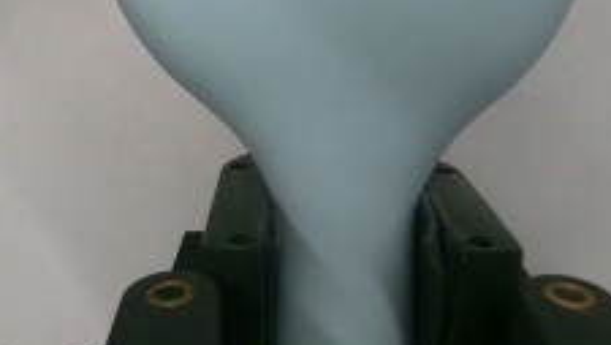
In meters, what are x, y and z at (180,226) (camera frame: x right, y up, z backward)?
(-0.035, -0.015, -0.166)

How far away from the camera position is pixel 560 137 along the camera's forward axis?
0.162 meters

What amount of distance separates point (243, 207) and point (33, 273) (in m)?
0.107

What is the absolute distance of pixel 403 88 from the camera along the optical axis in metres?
0.084

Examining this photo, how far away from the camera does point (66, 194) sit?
17.6 cm

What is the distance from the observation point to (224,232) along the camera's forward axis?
79 mm

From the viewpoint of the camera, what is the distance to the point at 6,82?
19.9 centimetres

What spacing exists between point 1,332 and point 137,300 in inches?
4.47

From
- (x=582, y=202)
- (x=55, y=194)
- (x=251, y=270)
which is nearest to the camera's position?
(x=251, y=270)

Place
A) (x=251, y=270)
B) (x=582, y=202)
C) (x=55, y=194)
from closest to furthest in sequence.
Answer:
(x=251, y=270) < (x=582, y=202) < (x=55, y=194)

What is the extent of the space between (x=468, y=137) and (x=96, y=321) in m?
0.114

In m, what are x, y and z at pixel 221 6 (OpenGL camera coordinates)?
(-0.011, 0.022, -0.079)

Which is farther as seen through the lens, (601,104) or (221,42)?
(601,104)

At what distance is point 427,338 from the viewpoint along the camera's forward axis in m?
0.083

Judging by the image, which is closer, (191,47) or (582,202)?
(191,47)

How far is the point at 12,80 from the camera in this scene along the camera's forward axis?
0.199 m

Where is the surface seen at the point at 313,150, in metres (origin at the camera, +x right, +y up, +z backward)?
(0.001, 0.003, -0.085)

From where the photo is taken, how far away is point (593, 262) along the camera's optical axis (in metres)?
0.145

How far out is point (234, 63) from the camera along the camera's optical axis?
83mm

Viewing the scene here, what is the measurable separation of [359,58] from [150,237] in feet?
0.341

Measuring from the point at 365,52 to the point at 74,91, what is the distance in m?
0.140
